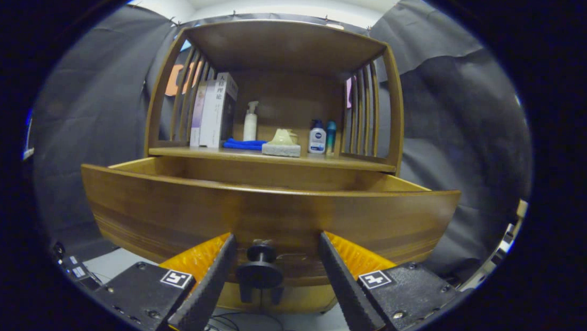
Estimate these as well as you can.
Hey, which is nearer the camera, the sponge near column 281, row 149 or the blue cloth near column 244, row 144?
sponge
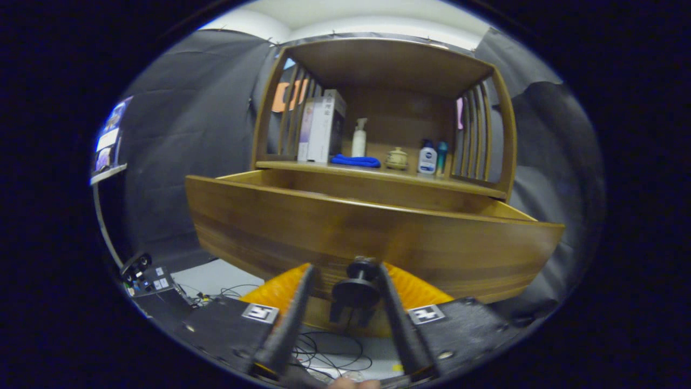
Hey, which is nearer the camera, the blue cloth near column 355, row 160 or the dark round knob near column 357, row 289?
dark round knob
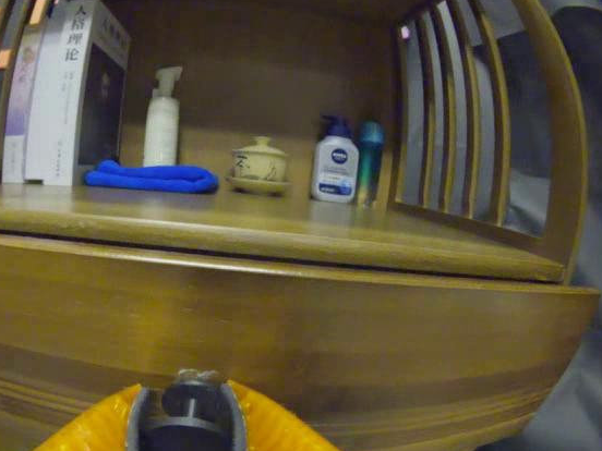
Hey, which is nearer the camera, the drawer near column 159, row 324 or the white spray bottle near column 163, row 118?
drawer
